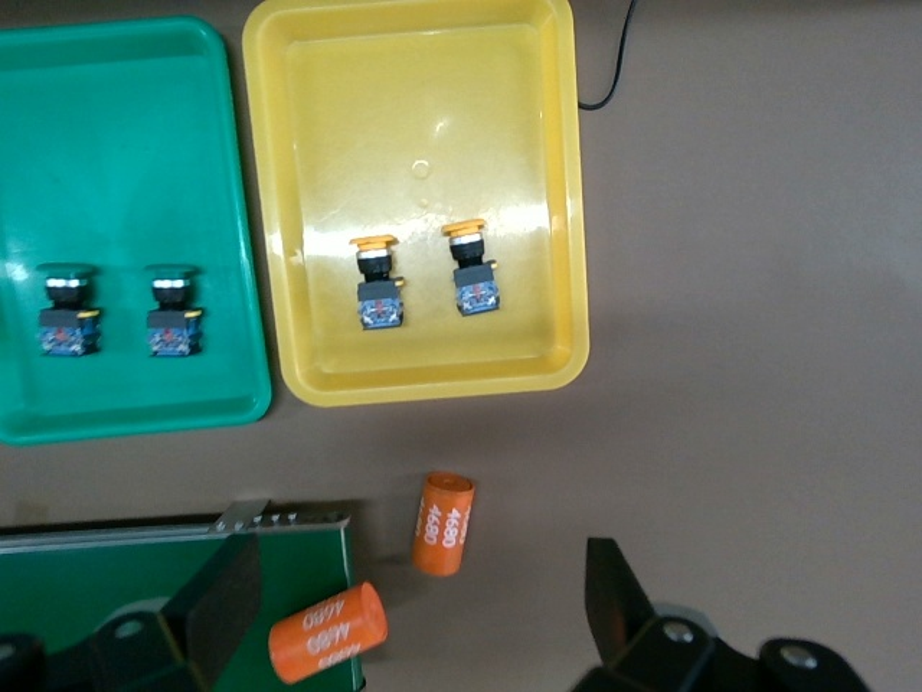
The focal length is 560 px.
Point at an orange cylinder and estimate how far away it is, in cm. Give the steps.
Location: (347, 623)
Opposite edges: (271, 659), (382, 608)
Size in the image = √((382 - 271)² + (659 - 608)²) = 122 px
True size ≈ 9.4 cm
Depth = focal length · true size / size in the image = 560 · 9.4 / 122 = 43.1 cm
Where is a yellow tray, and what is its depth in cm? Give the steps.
Location: (411, 116)
Opposite edges: (262, 204), (580, 188)
Size in the image = √((580 - 262)² + (204 - 188)²) = 318 px
True size ≈ 26.5 cm
Depth = focal length · true size / size in the image = 560 · 26.5 / 318 = 46.7 cm
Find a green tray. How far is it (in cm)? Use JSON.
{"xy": [120, 157], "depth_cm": 47.9}
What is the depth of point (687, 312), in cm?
50.4
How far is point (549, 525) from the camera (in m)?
0.53
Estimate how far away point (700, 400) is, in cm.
51.5
